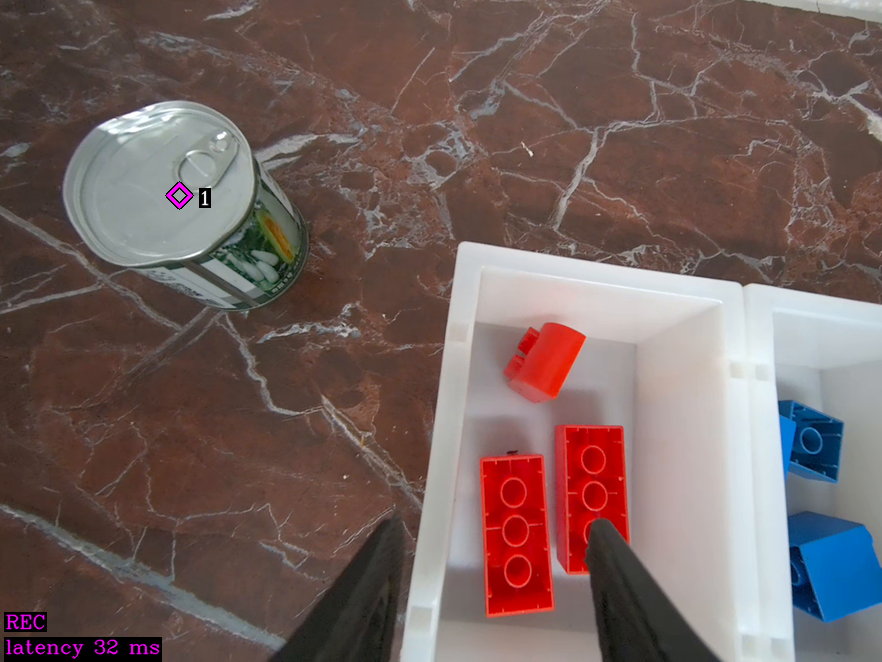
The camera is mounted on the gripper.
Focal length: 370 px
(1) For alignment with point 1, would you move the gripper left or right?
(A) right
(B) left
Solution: (B)
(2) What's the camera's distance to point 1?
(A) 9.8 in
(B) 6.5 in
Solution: (B)
